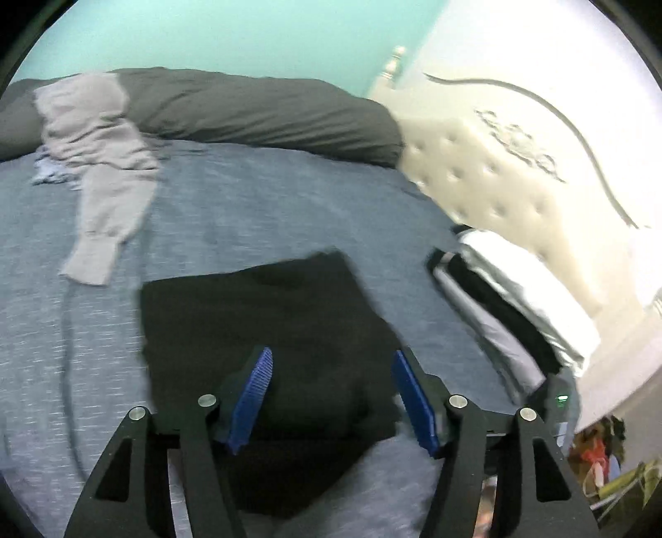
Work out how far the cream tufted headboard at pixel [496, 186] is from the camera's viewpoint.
63.2 cm.
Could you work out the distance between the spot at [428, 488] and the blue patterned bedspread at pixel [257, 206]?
51.3 cm.
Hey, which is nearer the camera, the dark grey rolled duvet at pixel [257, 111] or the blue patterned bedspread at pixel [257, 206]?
The blue patterned bedspread.
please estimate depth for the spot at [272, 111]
59.1 cm.
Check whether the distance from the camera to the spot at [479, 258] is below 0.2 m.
No.
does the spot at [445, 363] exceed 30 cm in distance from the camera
Yes.
